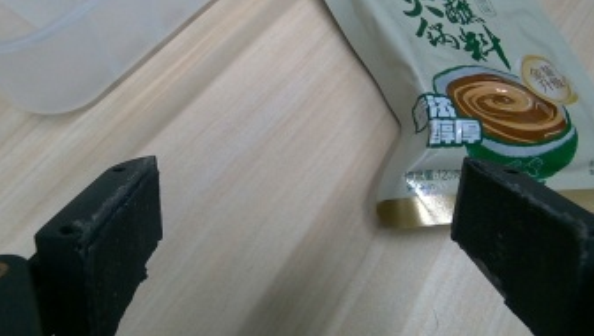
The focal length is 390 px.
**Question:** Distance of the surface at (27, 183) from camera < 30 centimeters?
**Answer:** Yes.

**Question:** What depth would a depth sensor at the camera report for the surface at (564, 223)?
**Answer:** Looks like 6.9 centimeters.

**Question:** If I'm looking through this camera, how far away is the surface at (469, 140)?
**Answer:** Roughly 14.6 centimeters from the viewpoint.

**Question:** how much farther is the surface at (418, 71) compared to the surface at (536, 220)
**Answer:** That's about 7.8 centimeters.

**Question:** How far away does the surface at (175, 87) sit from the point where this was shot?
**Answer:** Maybe 16.4 centimeters.

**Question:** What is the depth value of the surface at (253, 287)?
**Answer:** The camera is 13.6 centimeters from the surface at (253, 287).

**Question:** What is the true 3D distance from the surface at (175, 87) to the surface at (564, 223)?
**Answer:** ~14.4 centimeters

